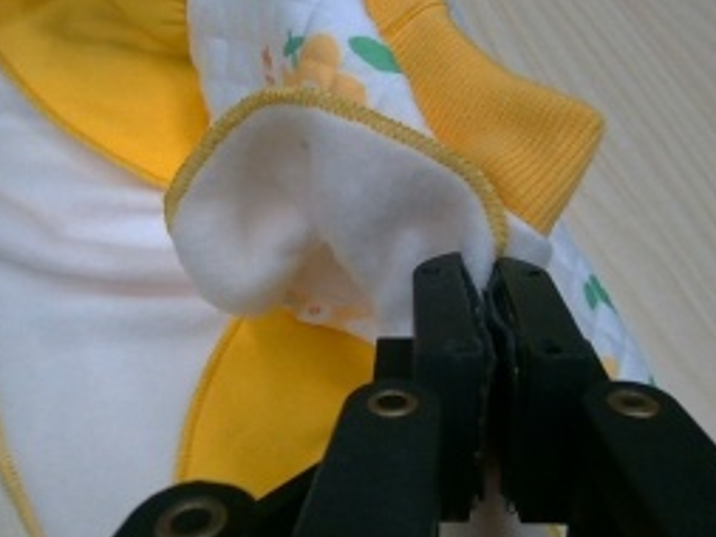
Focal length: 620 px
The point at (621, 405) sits 0.066 m from the camera.
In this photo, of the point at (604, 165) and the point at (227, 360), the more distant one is the point at (604, 165).
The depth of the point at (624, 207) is 0.209 m.
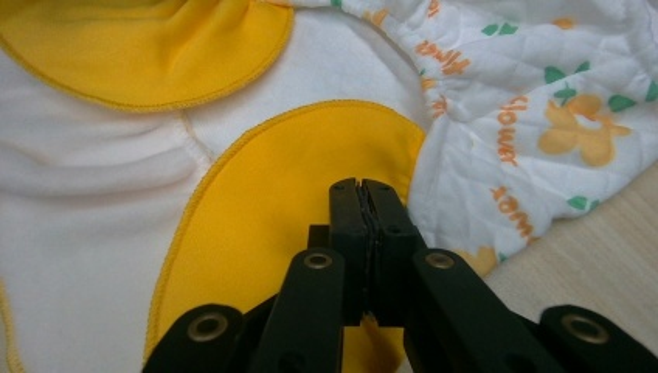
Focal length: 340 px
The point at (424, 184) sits 0.096 m from the camera.
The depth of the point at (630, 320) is 0.102 m.
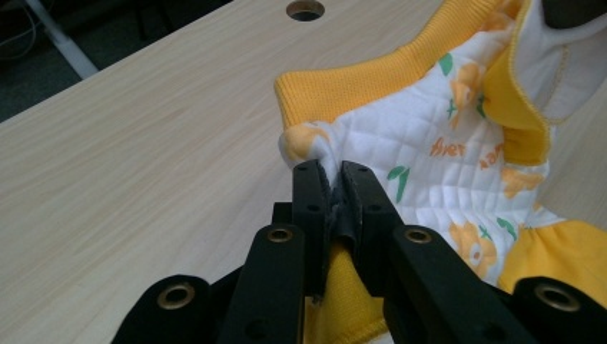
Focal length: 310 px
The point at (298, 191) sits 0.085 m from the camera.
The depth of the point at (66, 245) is 0.239 m.
